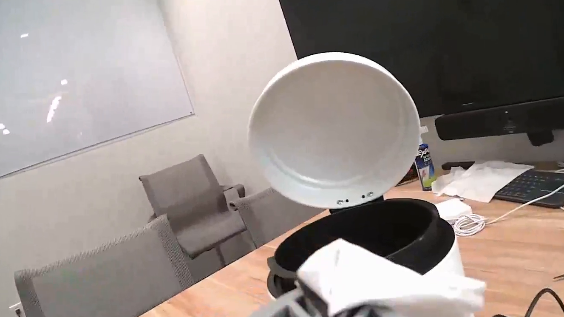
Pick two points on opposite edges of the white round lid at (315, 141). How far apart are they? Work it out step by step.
Physical size: about 17.3 cm
Edge pixels: (263, 173), (405, 88)
Size in the image = sqrt((405 - 263)^2 + (173 - 88)^2) = 165 px
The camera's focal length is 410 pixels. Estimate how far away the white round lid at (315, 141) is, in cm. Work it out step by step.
Depth = focal length * physical size / size in the image = 410 * 17.3 / 165 = 43.0 cm
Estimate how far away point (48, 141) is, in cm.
227.2
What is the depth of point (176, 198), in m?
2.545
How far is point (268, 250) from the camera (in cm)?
114.8
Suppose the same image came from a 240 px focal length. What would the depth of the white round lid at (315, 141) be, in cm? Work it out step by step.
Depth = focal length * physical size / size in the image = 240 * 17.3 / 165 = 25.2 cm
